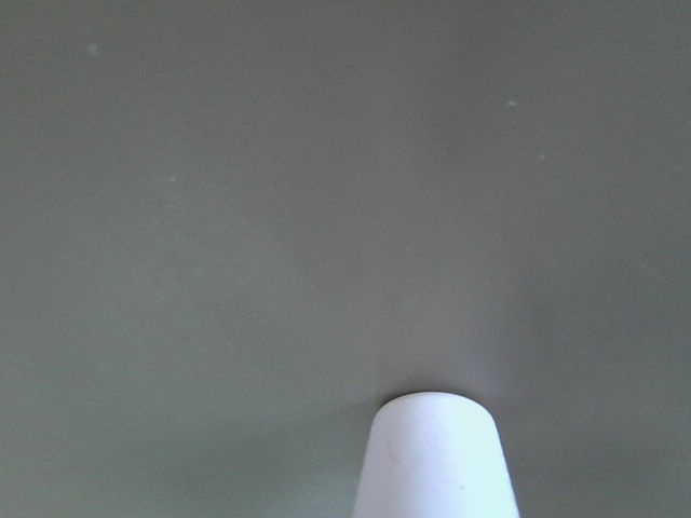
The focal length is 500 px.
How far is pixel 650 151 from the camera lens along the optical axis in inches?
5.52

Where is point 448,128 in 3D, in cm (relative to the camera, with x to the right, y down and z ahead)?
(2.9, -3.8, 14.2)

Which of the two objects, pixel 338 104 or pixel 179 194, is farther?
pixel 179 194

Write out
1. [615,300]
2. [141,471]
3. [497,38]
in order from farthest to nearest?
1. [141,471]
2. [615,300]
3. [497,38]

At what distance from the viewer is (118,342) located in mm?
227

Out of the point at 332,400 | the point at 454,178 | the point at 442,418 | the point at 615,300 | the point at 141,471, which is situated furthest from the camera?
the point at 141,471

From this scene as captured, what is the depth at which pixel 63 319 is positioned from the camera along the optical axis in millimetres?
219

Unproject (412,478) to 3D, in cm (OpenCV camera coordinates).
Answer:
(2.5, 8.0, 18.6)

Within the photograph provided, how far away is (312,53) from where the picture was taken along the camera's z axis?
5.16 inches

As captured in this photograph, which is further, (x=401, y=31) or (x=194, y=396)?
(x=194, y=396)

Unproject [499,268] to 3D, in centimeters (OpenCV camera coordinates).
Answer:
(5.3, 0.2, 17.5)

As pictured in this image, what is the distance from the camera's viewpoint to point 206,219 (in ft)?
0.57

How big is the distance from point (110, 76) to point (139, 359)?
0.14 meters

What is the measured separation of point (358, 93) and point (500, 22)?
39 mm

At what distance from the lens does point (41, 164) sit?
0.16 m

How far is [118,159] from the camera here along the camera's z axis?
0.16m

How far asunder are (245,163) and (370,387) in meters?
0.12

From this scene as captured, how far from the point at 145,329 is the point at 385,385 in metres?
0.11

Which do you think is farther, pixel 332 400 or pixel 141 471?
pixel 141 471

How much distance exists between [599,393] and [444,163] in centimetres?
13.8

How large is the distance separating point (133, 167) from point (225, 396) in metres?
0.13

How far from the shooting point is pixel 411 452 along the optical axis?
197 millimetres

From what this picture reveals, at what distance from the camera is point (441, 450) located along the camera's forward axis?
0.643 feet
